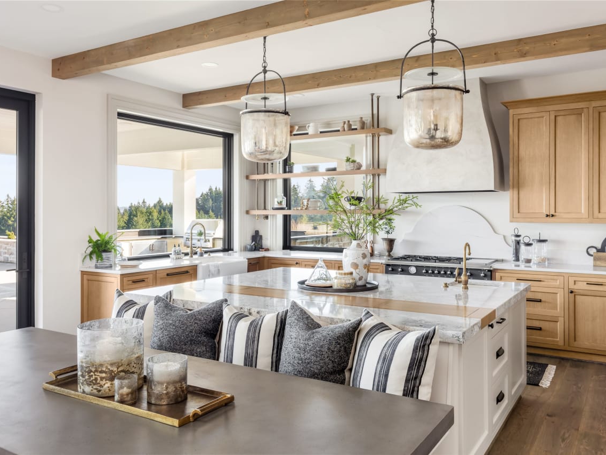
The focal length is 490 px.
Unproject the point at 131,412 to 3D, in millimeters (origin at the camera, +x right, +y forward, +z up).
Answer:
(-436, 1250, -470)

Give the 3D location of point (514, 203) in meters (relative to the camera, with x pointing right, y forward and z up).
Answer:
(2.12, 4.85, 0.24)

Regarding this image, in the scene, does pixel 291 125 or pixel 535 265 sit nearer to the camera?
pixel 535 265

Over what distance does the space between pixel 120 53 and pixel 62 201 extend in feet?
4.81

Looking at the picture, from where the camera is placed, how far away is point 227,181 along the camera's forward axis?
6.64 meters

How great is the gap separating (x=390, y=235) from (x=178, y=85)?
2.95 metres

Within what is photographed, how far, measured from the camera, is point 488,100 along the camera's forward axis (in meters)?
5.21

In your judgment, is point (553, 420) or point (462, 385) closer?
point (462, 385)

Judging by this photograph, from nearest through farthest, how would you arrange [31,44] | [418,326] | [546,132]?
[418,326], [31,44], [546,132]

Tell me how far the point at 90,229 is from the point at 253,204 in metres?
2.55

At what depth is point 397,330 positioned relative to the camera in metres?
2.08

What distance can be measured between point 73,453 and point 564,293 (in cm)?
440

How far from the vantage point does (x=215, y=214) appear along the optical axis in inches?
255

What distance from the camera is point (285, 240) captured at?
22.5ft

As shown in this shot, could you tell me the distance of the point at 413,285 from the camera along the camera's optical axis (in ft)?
10.7

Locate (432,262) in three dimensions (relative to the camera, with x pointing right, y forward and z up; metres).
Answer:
(1.36, 5.08, -0.36)

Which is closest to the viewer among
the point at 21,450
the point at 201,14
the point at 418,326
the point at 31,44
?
the point at 21,450

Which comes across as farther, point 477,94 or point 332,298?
point 477,94

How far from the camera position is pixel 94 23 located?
139 inches

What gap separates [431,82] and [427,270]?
111 inches

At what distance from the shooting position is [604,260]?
4.55 m

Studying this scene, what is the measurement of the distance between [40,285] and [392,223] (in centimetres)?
375

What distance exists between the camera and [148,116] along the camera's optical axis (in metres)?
5.29
